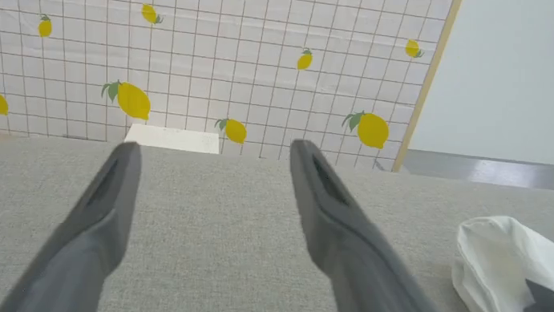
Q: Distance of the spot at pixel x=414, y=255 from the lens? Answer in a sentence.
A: I'd say 353 mm.
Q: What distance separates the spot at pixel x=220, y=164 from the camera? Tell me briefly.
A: 431 mm or so.
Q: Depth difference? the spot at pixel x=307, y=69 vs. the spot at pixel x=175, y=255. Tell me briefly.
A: 616 mm more distance.
